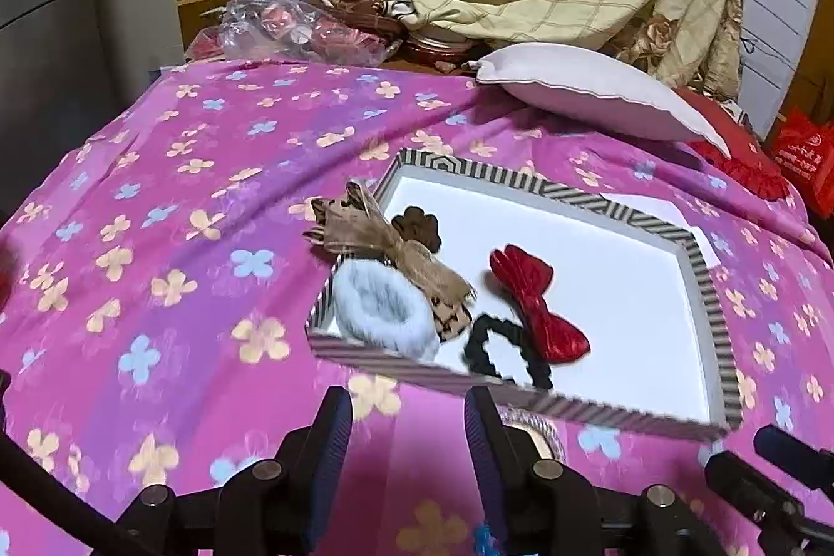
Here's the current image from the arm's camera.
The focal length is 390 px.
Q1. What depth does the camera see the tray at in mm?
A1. 328 mm

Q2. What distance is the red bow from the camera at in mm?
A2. 291 mm

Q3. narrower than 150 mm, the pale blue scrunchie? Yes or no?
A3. yes

